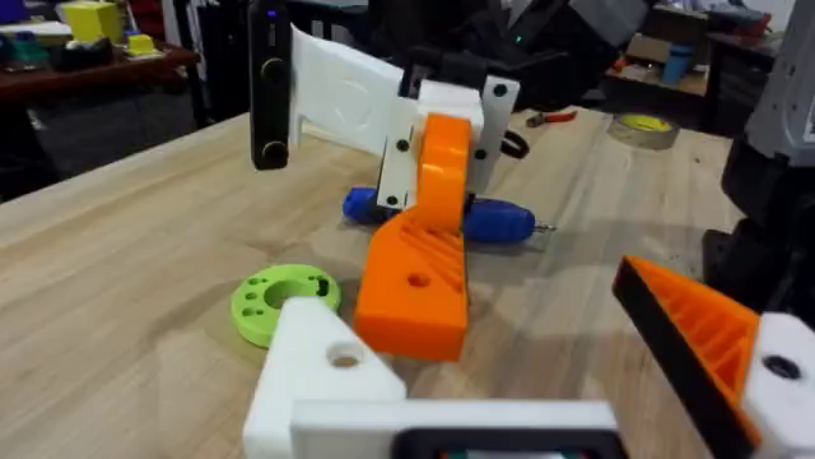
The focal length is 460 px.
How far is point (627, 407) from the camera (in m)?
0.339
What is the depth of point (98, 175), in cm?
57.7
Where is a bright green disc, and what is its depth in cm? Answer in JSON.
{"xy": [284, 281], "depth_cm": 40.1}
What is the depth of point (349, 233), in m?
0.503
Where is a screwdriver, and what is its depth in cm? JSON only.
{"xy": [499, 223], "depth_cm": 47.5}
